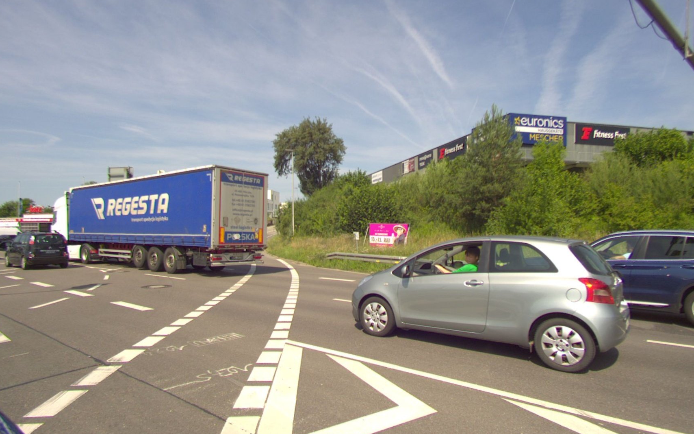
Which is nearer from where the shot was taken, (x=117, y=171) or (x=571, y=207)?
(x=571, y=207)

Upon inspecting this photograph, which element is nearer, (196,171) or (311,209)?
(196,171)

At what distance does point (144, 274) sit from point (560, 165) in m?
28.7

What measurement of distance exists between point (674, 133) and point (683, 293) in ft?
98.0

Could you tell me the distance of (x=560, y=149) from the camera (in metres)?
31.0

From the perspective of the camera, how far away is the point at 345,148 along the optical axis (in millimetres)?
55996

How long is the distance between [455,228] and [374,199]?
243 inches

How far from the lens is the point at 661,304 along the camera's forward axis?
4105mm

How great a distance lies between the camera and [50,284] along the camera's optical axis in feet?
40.0

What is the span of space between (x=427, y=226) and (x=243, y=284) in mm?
18762

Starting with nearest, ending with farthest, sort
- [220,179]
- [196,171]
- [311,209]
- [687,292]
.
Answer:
[687,292] → [220,179] → [196,171] → [311,209]

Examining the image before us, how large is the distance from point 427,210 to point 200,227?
23162mm

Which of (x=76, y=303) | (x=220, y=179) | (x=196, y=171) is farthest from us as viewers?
(x=196, y=171)

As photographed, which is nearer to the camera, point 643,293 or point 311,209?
point 643,293

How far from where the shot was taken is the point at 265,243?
49.5 feet

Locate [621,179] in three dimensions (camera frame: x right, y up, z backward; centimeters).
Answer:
(1672, 220, -2565)

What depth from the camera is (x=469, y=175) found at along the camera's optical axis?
25.7m

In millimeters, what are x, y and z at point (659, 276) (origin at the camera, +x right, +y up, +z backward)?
(3111, -580, -4193)

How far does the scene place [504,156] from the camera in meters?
25.7

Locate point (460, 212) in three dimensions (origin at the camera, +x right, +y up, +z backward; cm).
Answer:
(737, 30, -2699)

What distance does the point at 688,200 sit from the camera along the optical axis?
21.1 meters

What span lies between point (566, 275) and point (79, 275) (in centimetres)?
1653

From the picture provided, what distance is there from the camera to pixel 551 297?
461 centimetres
